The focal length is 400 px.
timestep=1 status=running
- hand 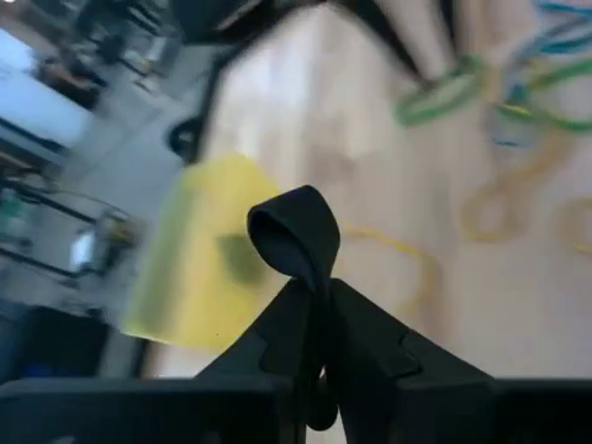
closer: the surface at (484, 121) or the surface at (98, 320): The surface at (484, 121).
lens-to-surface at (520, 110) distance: 10.6 inches.
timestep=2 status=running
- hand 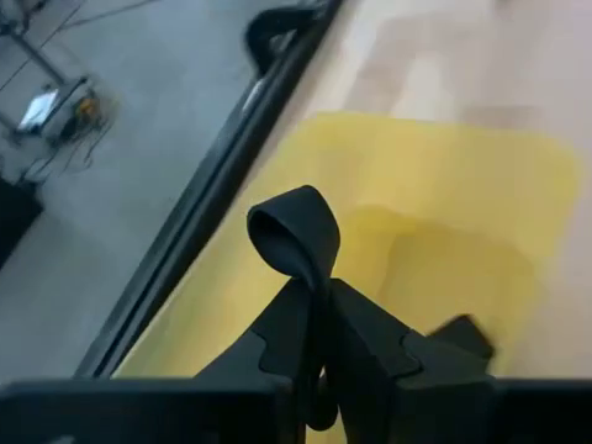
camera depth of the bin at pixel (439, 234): 8.3 inches.
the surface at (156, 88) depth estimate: 99.2 inches.
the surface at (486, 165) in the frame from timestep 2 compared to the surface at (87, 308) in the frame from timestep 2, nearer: The surface at (486, 165) in the frame from timestep 2.
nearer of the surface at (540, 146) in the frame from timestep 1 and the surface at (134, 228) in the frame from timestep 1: The surface at (540, 146) in the frame from timestep 1.
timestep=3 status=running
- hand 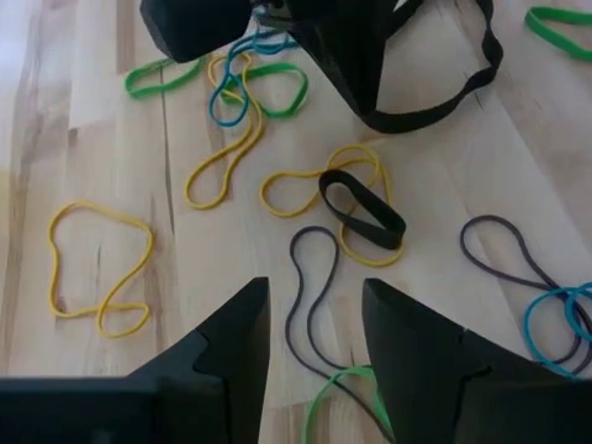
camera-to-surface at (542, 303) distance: 7.8 inches.
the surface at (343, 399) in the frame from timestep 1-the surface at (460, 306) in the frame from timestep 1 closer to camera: The surface at (343, 399) in the frame from timestep 1.
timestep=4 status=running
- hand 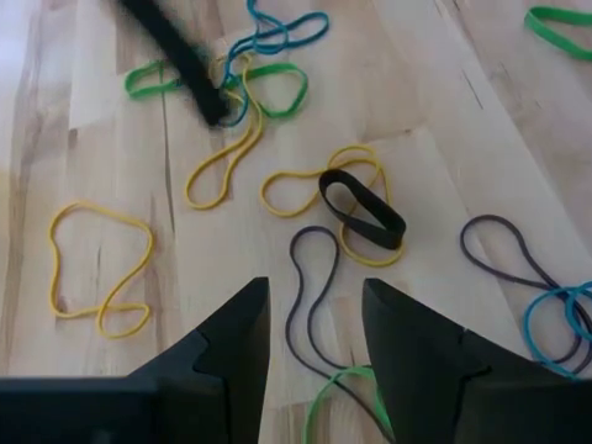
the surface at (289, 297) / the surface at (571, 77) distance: 8.5 inches.
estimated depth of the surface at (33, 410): 1.3 inches.
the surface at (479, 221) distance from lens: 8.7 inches.
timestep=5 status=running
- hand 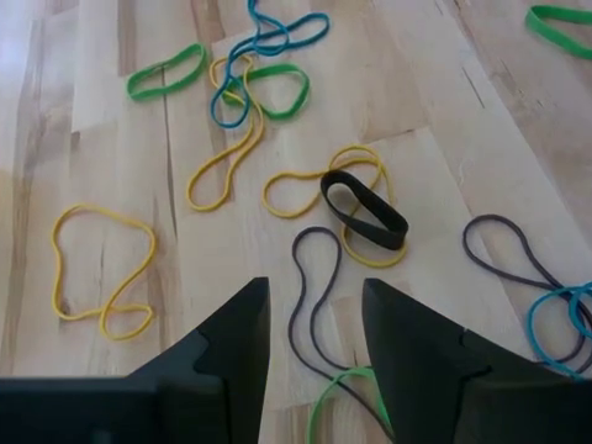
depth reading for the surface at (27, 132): 13.2 inches.
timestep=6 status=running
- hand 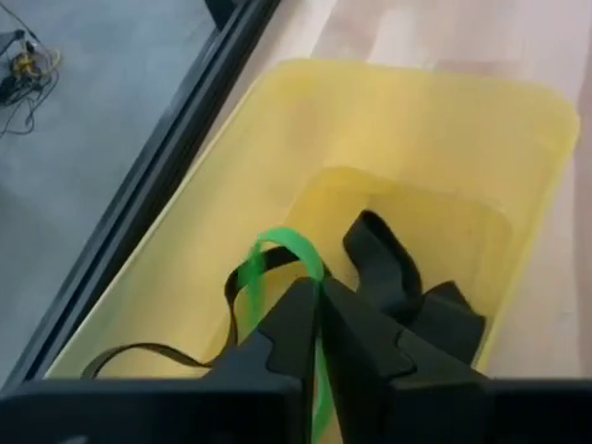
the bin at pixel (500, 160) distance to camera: 6.0 inches.
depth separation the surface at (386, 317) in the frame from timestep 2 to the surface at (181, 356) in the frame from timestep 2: 4.2 inches.
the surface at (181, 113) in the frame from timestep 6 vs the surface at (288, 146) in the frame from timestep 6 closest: The surface at (288, 146) in the frame from timestep 6.
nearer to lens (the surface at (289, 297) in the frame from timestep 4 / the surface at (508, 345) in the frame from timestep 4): The surface at (508, 345) in the frame from timestep 4.
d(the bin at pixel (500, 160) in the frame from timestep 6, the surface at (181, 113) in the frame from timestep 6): 8.0 inches.
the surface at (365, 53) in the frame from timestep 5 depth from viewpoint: 11.4 inches.
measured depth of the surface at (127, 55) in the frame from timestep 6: 85.4 inches.
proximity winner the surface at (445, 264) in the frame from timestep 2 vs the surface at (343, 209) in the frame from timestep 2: The surface at (445, 264) in the frame from timestep 2.
